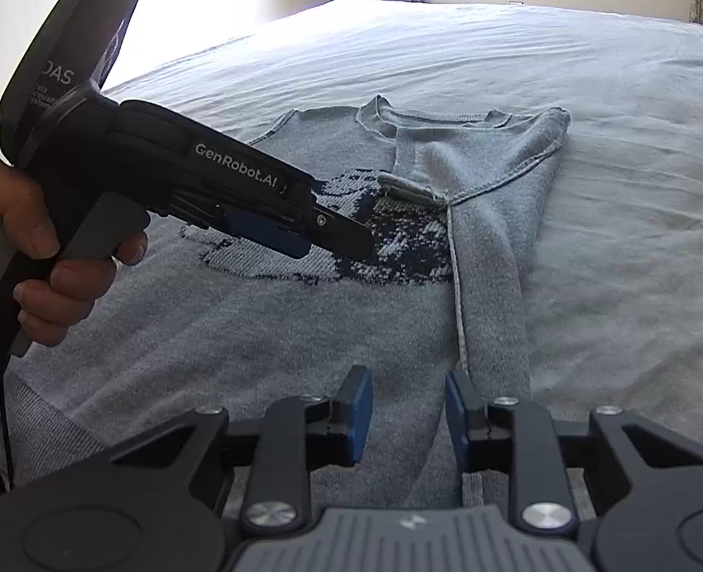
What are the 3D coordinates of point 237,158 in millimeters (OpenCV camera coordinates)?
(-40, -43, 154)

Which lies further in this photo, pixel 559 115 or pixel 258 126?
pixel 258 126

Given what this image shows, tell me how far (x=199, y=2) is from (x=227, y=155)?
2171mm

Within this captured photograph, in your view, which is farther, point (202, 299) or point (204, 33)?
point (204, 33)

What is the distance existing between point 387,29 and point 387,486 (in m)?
1.18

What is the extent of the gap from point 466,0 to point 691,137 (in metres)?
2.41

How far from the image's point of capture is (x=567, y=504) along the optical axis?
55 millimetres

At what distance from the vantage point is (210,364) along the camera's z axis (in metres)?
0.26

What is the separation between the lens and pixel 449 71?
0.67 metres

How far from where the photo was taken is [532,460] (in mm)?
68

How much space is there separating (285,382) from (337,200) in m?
0.18

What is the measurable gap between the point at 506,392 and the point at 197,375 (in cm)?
16.4

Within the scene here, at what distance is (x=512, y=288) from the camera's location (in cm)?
25.3

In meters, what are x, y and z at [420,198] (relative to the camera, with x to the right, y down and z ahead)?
(0.050, -0.065, 0.342)

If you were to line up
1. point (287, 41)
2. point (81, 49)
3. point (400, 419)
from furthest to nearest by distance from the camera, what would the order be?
point (287, 41) → point (400, 419) → point (81, 49)

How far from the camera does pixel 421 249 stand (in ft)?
0.99

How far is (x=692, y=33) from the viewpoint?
2.808 ft

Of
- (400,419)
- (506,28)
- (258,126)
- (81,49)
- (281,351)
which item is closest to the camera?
(81,49)

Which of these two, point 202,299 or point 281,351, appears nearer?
point 281,351

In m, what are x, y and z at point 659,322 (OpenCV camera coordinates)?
(0.167, 0.022, 0.217)

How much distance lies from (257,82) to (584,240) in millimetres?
700

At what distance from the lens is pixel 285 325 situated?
27.4cm

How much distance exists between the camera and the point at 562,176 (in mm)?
359
